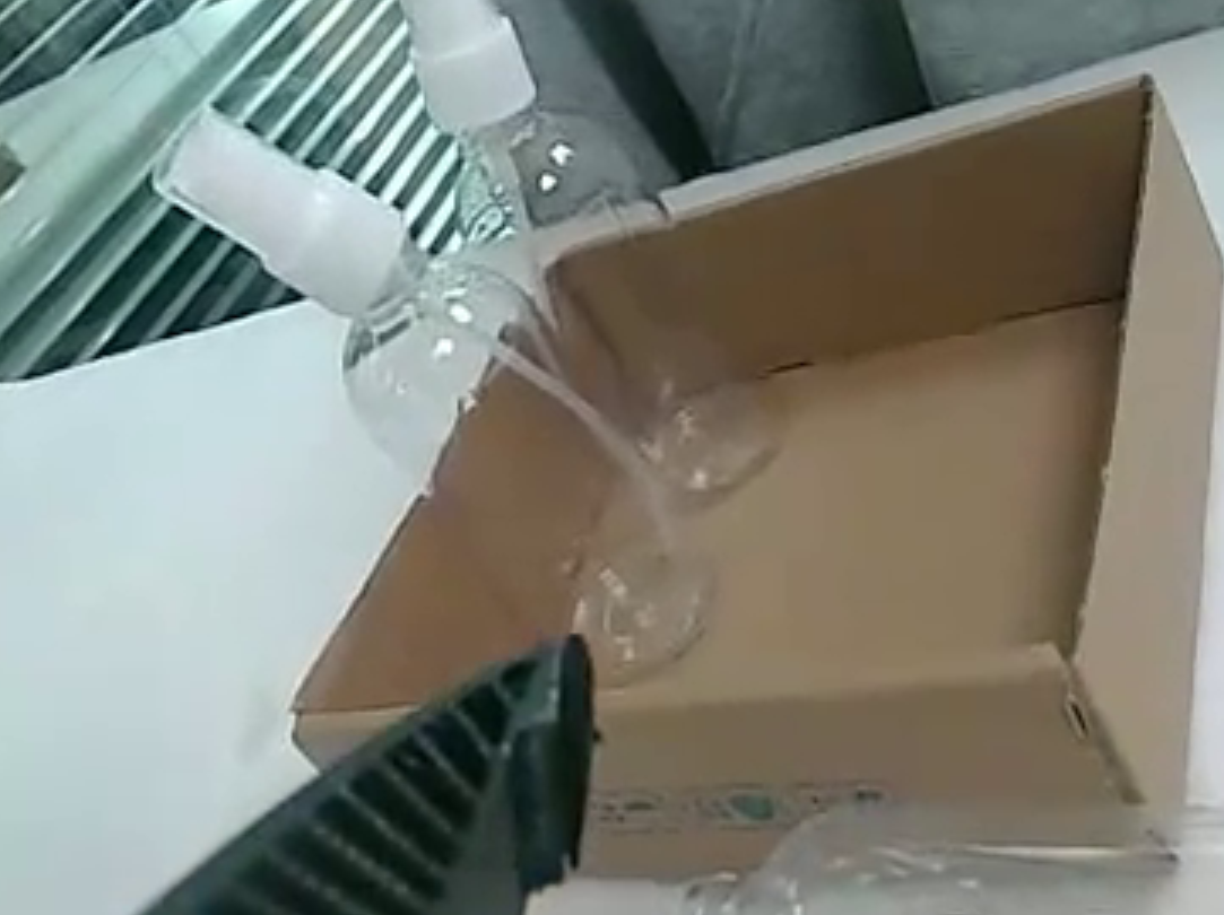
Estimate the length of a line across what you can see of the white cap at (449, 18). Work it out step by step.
Actual size ≈ 1.7 cm
Edge pixels: (413, 31), (493, 4)
Size in the image = √((493 - 413)² + (31 - 4)²) = 84 px
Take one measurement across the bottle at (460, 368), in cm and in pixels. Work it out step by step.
Actual size ≈ 4.2 cm
Edge pixels: (381, 445), (532, 299)
Size in the image = √((532 - 381)² + (445 - 299)²) = 210 px
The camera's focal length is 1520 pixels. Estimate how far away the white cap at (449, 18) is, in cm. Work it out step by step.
Depth = focal length · actual size / size in the image = 1520 · 1.7 / 84 = 30.8 cm
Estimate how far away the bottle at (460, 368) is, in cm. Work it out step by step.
Depth = focal length · actual size / size in the image = 1520 · 4.2 / 210 = 30.4 cm
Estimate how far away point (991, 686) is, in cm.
21.1
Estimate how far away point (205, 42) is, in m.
1.026
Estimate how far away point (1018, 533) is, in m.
0.304
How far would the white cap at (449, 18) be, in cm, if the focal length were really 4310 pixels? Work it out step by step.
Depth = focal length · actual size / size in the image = 4310 · 1.7 / 84 = 87.2 cm
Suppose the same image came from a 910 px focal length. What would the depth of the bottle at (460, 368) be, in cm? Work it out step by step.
Depth = focal length · actual size / size in the image = 910 · 4.2 / 210 = 18.2 cm
